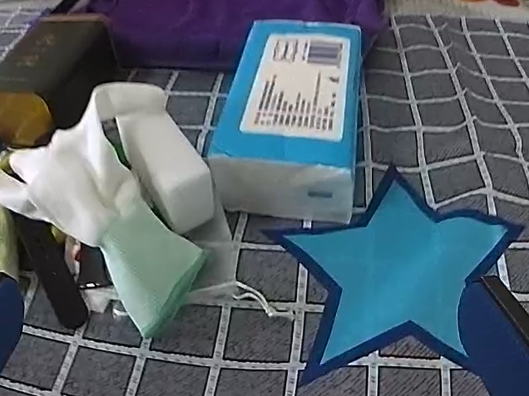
What's the grasp width for the white sponge block seen at (x=169, y=166)? (in cm)
Answer:
3.7
Length of the white sponge block seen at (x=169, y=166)? (in cm)
Answer:
8.0
In this picture, how far from the camera is the white sponge block seen at (x=169, y=166)? (in cm)
Answer:
29.5
